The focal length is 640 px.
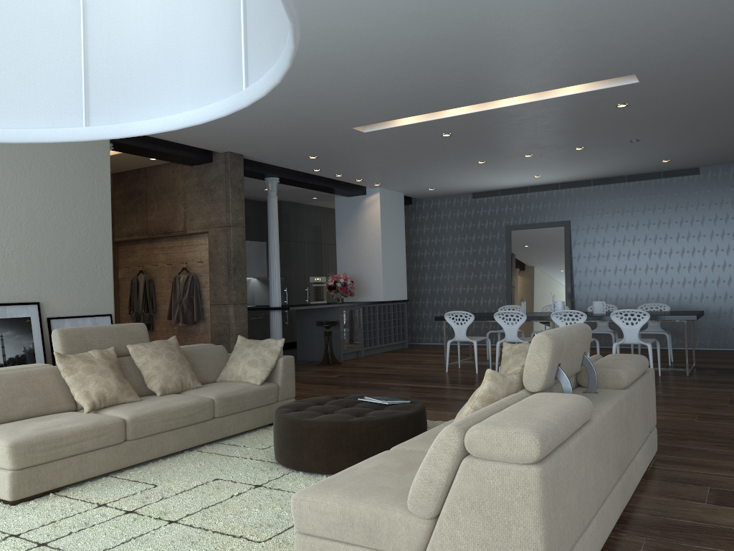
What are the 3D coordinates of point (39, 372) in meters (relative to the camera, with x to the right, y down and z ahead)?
(-2.23, 0.66, 4.33)

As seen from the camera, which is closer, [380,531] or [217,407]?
[380,531]

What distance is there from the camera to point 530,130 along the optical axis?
7603 mm

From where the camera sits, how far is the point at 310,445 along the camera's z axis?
3.92 m

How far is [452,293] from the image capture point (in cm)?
1275

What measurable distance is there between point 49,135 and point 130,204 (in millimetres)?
8972

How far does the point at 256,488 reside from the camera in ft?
12.2

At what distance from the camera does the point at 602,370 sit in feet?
11.1

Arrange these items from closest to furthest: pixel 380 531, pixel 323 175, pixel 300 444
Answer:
pixel 380 531 < pixel 300 444 < pixel 323 175

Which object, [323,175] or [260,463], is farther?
[323,175]

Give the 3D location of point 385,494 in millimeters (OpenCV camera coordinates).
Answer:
(71, 816, 2368)

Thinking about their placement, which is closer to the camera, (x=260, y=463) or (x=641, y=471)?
(x=641, y=471)

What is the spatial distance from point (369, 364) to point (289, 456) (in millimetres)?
5867

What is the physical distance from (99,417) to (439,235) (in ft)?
31.2

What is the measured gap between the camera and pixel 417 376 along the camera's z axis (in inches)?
328

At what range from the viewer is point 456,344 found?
12.7m

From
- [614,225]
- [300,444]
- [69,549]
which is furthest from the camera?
[614,225]

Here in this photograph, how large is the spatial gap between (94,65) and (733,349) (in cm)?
1137

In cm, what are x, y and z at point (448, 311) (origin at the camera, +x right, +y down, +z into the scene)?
(164, 71, 1279)

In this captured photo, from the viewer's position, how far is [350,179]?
1062cm

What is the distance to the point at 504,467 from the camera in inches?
80.0

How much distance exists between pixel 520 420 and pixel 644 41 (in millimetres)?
3932

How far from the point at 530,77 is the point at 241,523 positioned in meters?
4.43
